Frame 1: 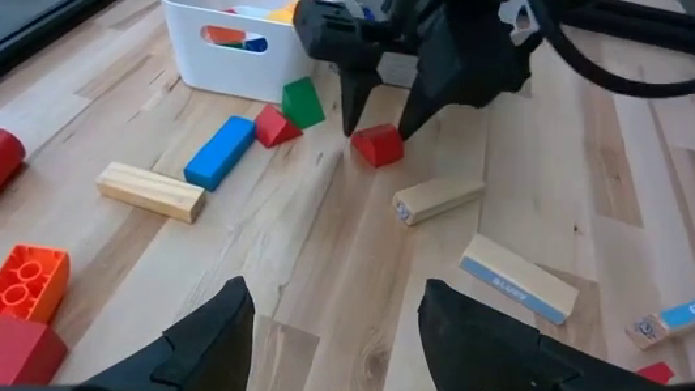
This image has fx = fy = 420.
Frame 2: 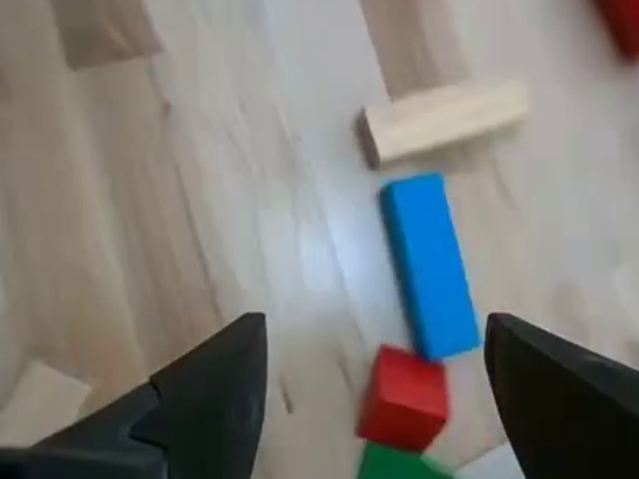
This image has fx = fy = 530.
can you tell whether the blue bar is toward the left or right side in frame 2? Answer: Right
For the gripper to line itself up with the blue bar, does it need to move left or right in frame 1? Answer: Left
